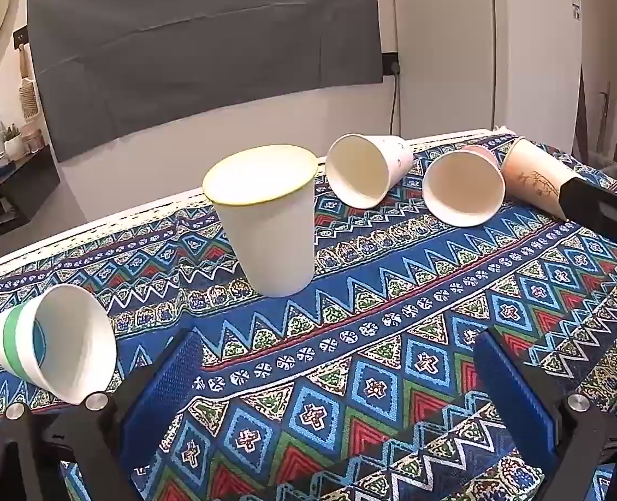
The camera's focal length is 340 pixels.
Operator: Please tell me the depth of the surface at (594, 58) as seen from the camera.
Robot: 1.223 m
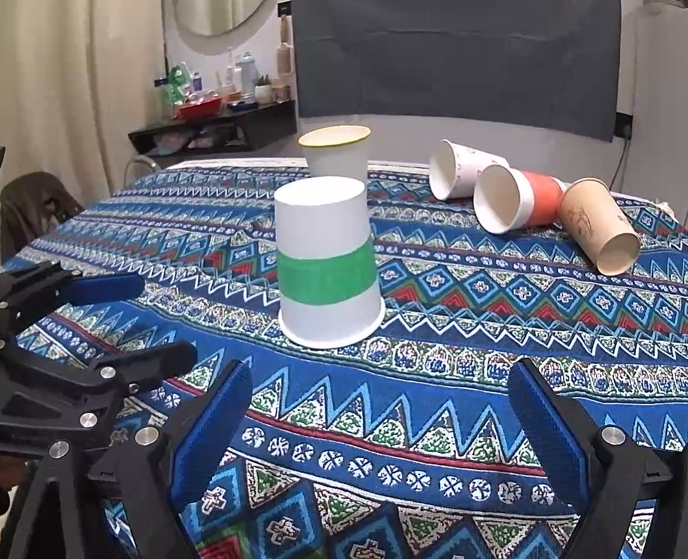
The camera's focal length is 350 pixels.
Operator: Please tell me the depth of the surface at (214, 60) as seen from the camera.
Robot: 1.193 m
